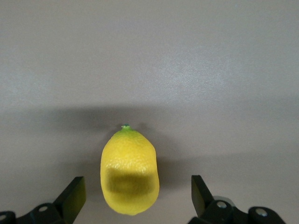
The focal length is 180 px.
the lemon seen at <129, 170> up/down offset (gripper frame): 0.006 meters up
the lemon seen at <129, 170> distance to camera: 0.166 meters
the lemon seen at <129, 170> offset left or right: 0.009 meters to the left
